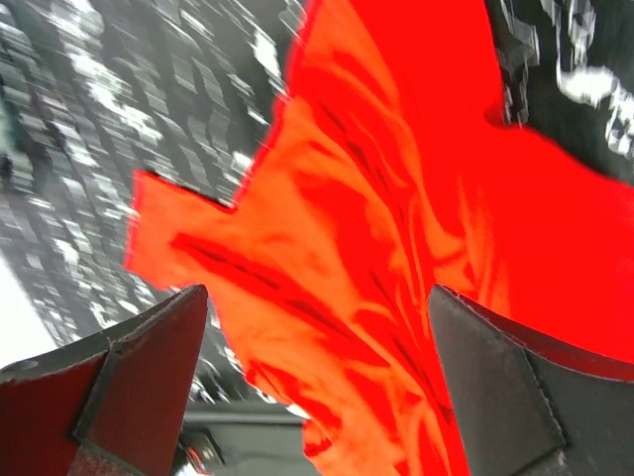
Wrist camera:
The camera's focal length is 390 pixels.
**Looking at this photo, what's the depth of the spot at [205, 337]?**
about 52.0cm

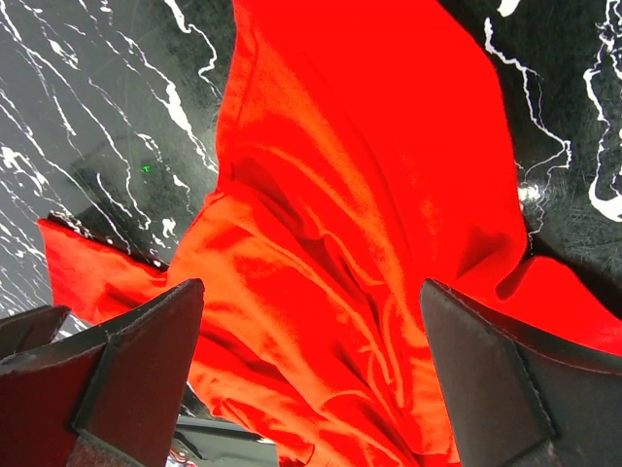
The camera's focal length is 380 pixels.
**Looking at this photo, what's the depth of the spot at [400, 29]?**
about 15.7cm

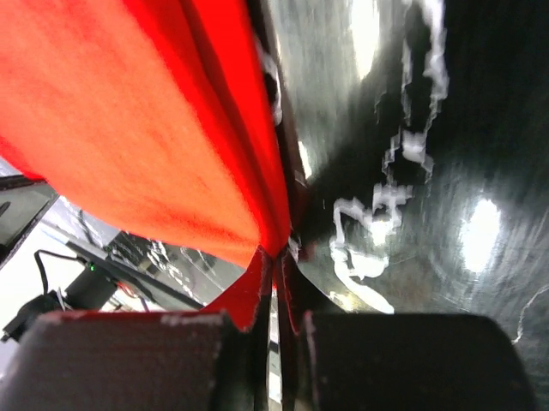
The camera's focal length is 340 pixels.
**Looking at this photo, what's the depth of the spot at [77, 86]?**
about 12.4cm

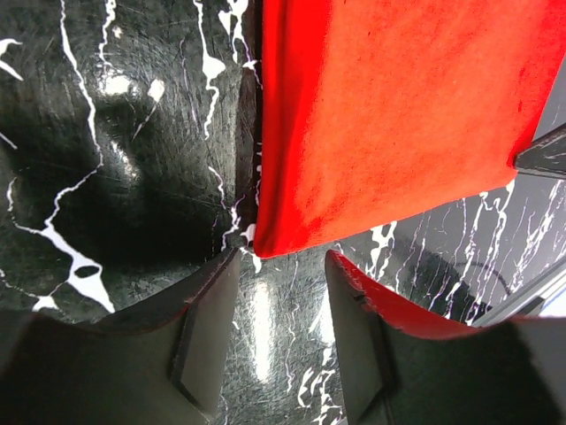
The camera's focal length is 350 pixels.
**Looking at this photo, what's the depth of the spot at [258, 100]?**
about 13.2cm

